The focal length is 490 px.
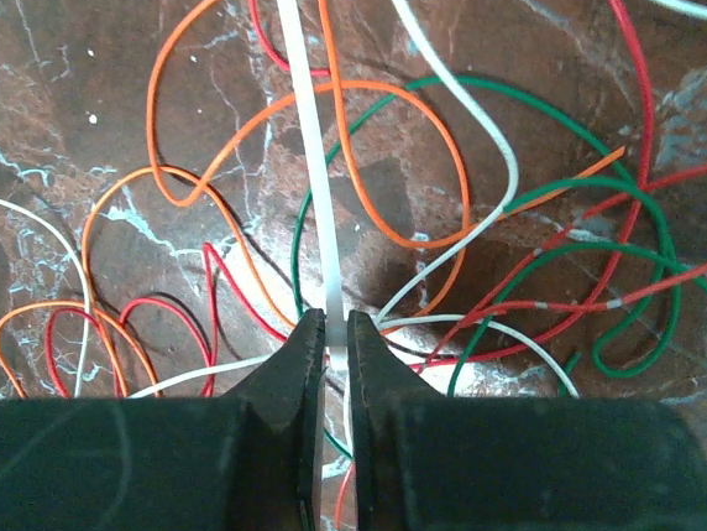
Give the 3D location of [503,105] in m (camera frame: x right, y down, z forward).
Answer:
(0.043, -0.045, 0.138)

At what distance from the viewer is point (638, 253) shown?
0.441ft

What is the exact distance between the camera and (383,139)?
15.2 cm

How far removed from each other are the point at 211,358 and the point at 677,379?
0.530 feet

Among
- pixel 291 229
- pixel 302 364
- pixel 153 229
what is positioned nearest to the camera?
pixel 302 364

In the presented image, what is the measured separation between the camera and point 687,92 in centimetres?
12.2

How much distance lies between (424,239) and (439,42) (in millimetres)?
58

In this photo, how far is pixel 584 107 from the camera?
0.430ft

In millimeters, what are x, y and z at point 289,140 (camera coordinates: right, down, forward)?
(-22, -42, 163)

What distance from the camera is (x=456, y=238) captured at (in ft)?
0.496

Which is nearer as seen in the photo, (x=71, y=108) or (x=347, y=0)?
(x=347, y=0)

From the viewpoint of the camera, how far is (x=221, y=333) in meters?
0.193

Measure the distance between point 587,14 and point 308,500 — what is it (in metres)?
0.132

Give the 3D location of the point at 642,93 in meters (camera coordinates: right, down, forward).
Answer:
(0.075, -0.044, 0.126)

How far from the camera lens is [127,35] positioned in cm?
17.6

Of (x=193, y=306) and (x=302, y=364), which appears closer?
(x=302, y=364)

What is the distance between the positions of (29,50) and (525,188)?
0.665 ft

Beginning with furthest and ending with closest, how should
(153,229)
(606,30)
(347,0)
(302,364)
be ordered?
(153,229)
(347,0)
(606,30)
(302,364)

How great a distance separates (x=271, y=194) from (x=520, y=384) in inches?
4.11

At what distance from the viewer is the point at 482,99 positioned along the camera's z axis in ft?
0.457

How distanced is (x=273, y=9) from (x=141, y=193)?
0.289ft

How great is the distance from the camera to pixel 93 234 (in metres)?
0.206

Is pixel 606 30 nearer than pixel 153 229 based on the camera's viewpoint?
Yes
